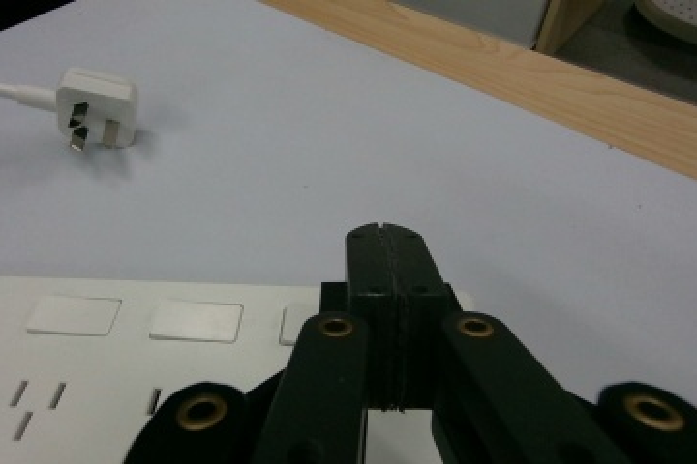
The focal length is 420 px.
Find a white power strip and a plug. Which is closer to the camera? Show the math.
White power strip: at (66, 352), depth ≈ 13.7 cm
Plug: at (95, 93), depth ≈ 20.7 cm
Depths: 13.7 < 20.7
Closer to the camera: white power strip
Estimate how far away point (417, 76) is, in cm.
26.2
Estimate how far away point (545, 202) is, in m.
0.20
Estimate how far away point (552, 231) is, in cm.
18.7
